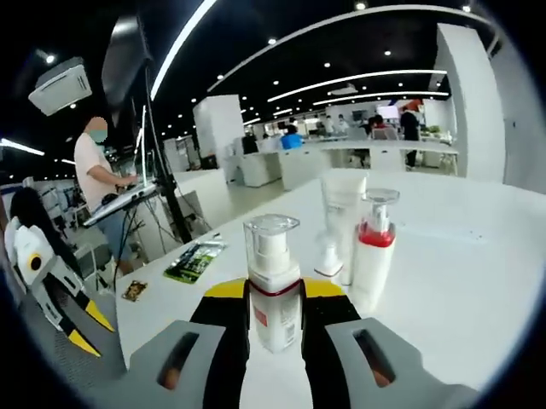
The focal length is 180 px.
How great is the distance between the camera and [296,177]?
9.990 feet

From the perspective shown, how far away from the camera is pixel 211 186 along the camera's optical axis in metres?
1.950

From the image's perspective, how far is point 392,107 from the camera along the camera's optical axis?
11.684 ft

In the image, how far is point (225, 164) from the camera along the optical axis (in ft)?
14.898

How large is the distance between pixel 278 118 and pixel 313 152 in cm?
365.0

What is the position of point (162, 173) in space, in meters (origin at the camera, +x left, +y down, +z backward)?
(0.427, -0.106, -0.591)

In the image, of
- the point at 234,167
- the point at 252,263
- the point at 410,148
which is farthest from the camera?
the point at 234,167

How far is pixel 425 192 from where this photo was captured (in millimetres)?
482

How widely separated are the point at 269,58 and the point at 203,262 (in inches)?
155.79

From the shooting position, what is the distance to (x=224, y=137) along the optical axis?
441.1 centimetres

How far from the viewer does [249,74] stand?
3492 millimetres

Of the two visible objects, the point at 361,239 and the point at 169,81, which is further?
the point at 169,81

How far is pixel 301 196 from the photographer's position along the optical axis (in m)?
0.692

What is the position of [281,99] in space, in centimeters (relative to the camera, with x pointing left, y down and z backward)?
(-25.1, -337.9, -531.0)

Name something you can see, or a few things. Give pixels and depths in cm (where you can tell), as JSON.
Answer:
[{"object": "red-collared pump bottle", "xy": [372, 256], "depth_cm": 15.6}, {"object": "person", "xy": [95, 170]}, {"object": "white tube", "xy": [341, 217], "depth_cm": 18.9}, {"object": "white table", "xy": [461, 281]}, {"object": "white pump bottle", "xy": [273, 285], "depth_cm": 9.4}]

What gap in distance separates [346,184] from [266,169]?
3818 millimetres

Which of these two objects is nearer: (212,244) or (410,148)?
(212,244)

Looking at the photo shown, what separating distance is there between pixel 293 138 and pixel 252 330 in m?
3.133
